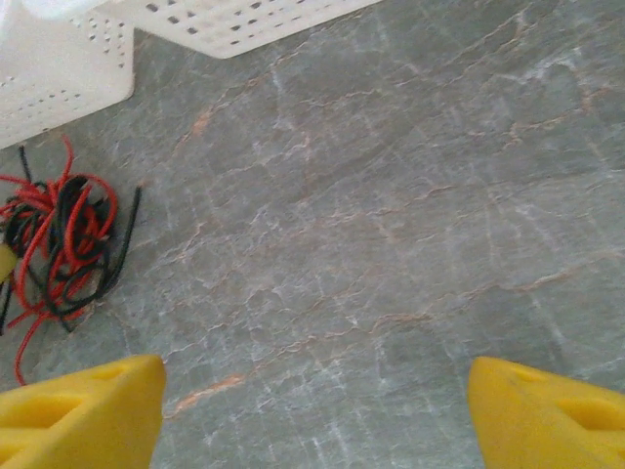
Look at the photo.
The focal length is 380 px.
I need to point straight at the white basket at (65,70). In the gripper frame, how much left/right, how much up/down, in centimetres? left by 15.4 cm, up by 6.0 cm
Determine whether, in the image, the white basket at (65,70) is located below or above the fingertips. above
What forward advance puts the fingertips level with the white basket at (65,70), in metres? around 0.183 m
